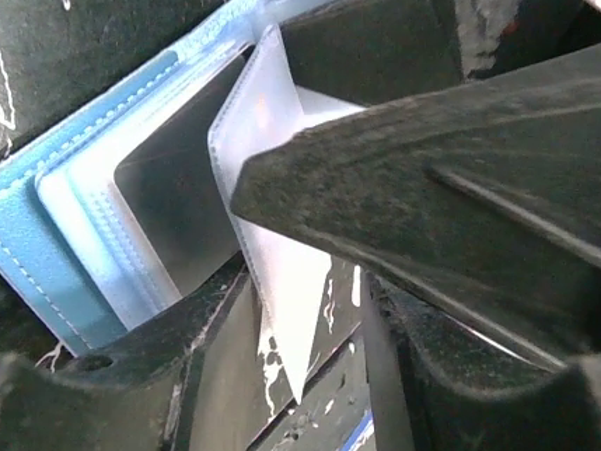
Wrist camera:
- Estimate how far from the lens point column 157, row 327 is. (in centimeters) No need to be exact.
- 9 cm
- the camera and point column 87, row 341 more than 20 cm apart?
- no
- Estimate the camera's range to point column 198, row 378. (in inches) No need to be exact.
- 3 in
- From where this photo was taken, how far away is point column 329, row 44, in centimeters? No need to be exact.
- 15 cm
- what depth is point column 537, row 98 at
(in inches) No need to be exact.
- 3 in
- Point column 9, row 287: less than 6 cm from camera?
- no
